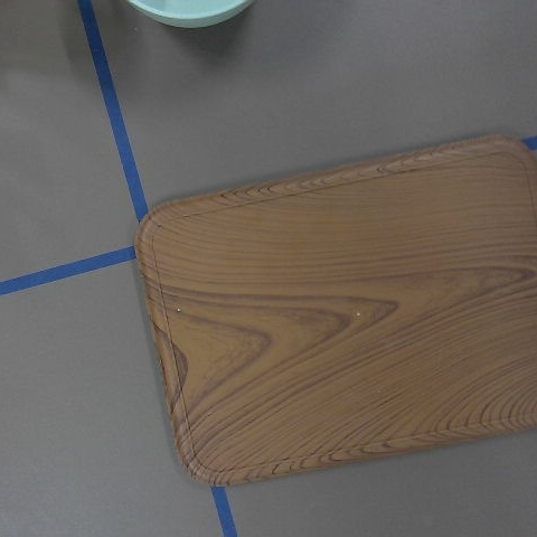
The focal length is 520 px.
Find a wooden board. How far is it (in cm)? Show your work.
Position in the image: (368, 310)
Endpoints: (331, 171), (387, 454)
Span in the image = √((387 - 331)² + (454 - 171)²) = 288 px
Actual span ≈ 20.9 cm
Depth = focal length · actual span / span in the image = 520 · 20.9 / 288 = 37.7 cm
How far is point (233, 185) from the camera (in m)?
0.391
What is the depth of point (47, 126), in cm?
39.5
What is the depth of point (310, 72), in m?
0.388
